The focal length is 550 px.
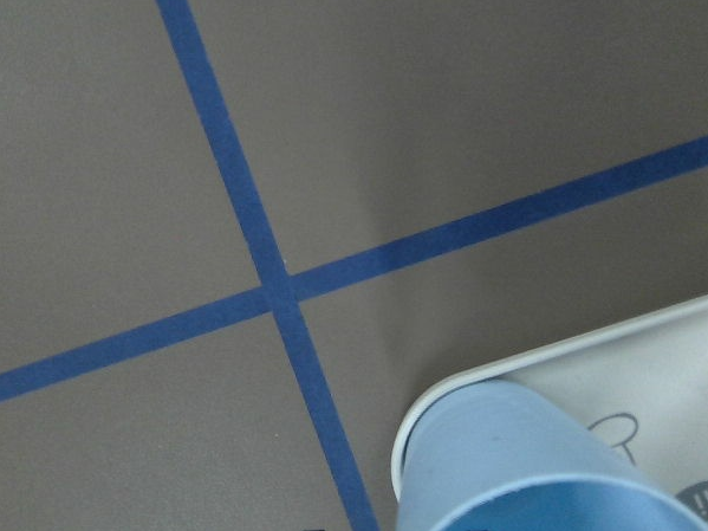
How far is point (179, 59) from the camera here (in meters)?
0.186

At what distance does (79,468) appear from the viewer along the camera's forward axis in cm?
20.8

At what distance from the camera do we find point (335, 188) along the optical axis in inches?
7.51

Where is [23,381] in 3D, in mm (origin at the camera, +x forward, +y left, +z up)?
(203, 122, -43)

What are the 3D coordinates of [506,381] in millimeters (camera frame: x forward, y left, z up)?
(193, -54, -41)

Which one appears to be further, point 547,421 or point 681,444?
point 681,444

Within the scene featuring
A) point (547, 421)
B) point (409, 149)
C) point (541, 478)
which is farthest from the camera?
point (409, 149)

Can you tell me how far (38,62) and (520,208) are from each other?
0.566 ft

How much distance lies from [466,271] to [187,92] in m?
0.114

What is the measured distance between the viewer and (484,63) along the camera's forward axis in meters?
0.183

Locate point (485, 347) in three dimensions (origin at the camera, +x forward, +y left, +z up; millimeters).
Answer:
(197, -47, -29)

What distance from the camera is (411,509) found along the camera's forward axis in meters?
0.137

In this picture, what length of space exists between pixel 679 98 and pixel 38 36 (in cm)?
21.7

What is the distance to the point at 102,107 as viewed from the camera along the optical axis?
0.618ft

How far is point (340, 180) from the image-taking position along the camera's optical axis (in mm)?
190

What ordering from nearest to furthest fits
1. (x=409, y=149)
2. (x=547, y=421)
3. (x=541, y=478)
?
(x=541, y=478), (x=547, y=421), (x=409, y=149)

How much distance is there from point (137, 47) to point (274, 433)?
144 millimetres

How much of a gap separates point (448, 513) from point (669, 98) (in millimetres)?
153

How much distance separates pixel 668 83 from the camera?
182 mm

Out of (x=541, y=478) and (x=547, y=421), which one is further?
(x=547, y=421)

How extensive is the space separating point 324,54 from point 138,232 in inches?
3.51

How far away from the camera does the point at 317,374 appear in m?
0.200

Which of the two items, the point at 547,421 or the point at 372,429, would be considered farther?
the point at 372,429
